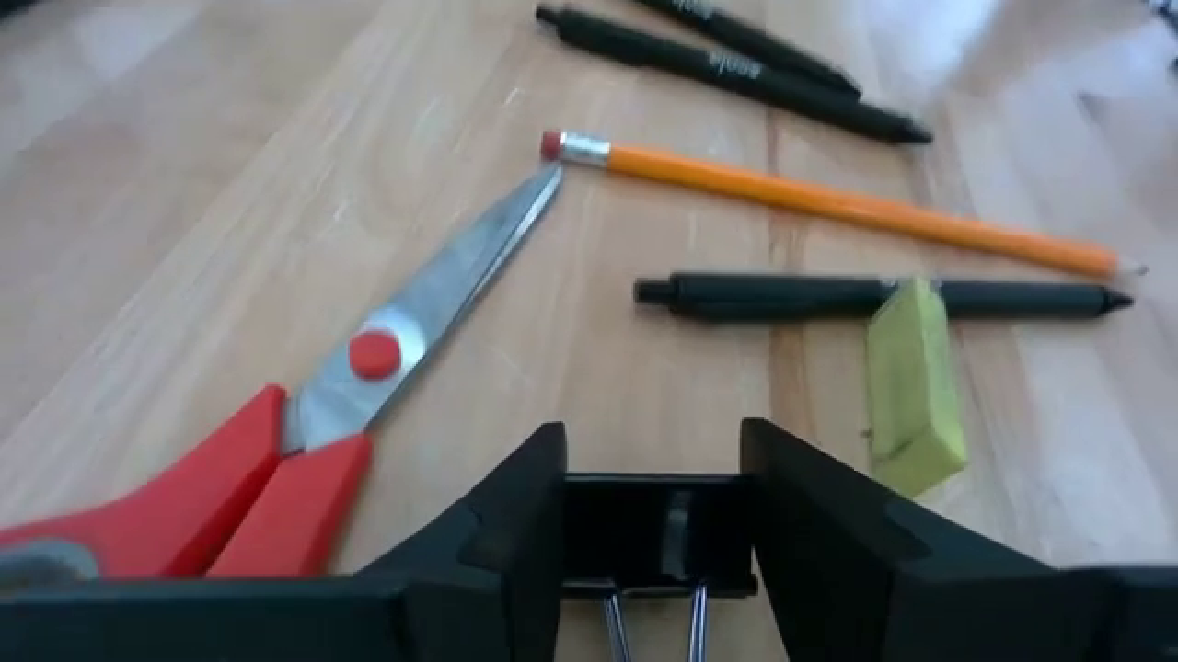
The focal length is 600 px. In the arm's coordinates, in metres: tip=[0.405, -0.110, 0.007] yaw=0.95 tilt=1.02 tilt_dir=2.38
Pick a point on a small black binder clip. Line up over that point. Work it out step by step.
Small black binder clip: pixel (656, 532)
Spot straight below the gripper: (630, 472)
Error right in the picture ≈ 0.000 m
Error up in the picture ≈ -0.019 m
Picture right, in the arm's axes = (cos(yaw), sin(yaw)) = (cos(0.95), sin(0.95)) = (0.582, 0.813)
Picture up, in the arm's axes = (-sin(yaw), cos(yaw)) = (-0.813, 0.582)
Move = error right × picture right + error up × picture up = 0.000 × (0.582, 0.813) + (-0.019) × (-0.813, 0.582) = (0.015, -0.011) m
Goal = tip + move = (0.405, -0.110) + (0.015, -0.011) = (0.420, -0.121) m
Length of the move = √(0.015² + (-0.011)²) = 0.019 m
Lined up already (within 0.02 m)? 0.019 < 0.02, so yes
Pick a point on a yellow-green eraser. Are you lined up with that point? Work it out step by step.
Yellow-green eraser: pixel (915, 376)
Spot straight below the gripper: (630, 472)
Error right in the picture ≈ 0.059 m
Error up in the picture ≈ 0.019 m
Picture right, in the arm's axes = (cos(yaw), sin(yaw)) = (cos(0.95), sin(0.95)) = (0.582, 0.813)
Picture up, in the arm's axes = (-sin(yaw), cos(yaw)) = (-0.813, 0.582)
Move = error right × picture right + error up × picture up = 0.059 × (0.582, 0.813) + 0.019 × (-0.813, 0.582) = (0.019, 0.059) m
Goal = tip + move = (0.405, -0.110) + (0.019, 0.059) = (0.424, -0.051) m
Length of the move = √(0.019² + 0.059²) = 0.062 m
Lined up (within 0.02 m)? 0.062 ≥ 0.02, so no
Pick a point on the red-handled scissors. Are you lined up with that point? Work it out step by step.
Red-handled scissors: pixel (332, 414)
Spot straight below the gripper: (630, 472)
Error right in the picture ≈ -0.058 m
Error up in the picture ≈ 0.005 m
Picture right, in the arm's axes = (cos(yaw), sin(yaw)) = (cos(0.95), sin(0.95)) = (0.582, 0.813)
Picture up, in the arm's axes = (-sin(yaw), cos(yaw)) = (-0.813, 0.582)
Move = error right × picture right + error up × picture up = -0.058 × (0.582, 0.813) + 0.005 × (-0.813, 0.582) = (-0.038, -0.044) m
Goal = tip + move = (0.405, -0.110) + (-0.038, -0.044) = (0.367, -0.154) m
Length of the move = √((-0.038)² + (-0.044)²) = 0.058 m
Lined up (within 0.02 m)? 0.058 ≥ 0.02, so no
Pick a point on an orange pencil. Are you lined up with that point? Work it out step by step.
Orange pencil: pixel (831, 199)
Spot straight below the gripper: (630, 472)
Error right in the picture ≈ 0.062 m
Error up in the picture ≈ 0.087 m
Picture right, in the arm's axes = (cos(yaw), sin(yaw)) = (cos(0.95), sin(0.95)) = (0.582, 0.813)
Picture up, in the arm's axes = (-sin(yaw), cos(yaw)) = (-0.813, 0.582)
Move = error right × picture right + error up × picture up = 0.062 × (0.582, 0.813) + 0.087 × (-0.813, 0.582) = (-0.035, 0.101) m
Goal = tip + move = (0.405, -0.110) + (-0.035, 0.101) = (0.370, -0.009) m
Length of the move = √((-0.035)² + 0.101²) = 0.107 m
Lined up (within 0.02 m)? 0.107 ≥ 0.02, so no
